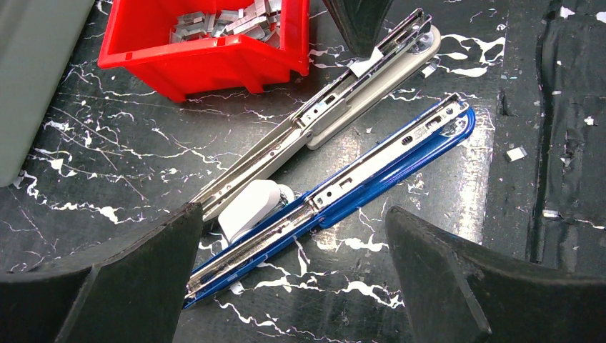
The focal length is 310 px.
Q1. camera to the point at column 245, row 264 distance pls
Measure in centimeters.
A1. In camera coordinates, the point at column 245, row 264 has a depth of 24.7cm.

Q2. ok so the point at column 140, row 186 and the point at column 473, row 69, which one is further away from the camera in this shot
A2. Out of the point at column 140, row 186 and the point at column 473, row 69, the one further from the camera is the point at column 140, row 186.

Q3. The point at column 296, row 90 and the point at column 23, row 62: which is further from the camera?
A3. Ranking the point at column 296, row 90 and the point at column 23, row 62 by depth, the farther comes out as the point at column 23, row 62.

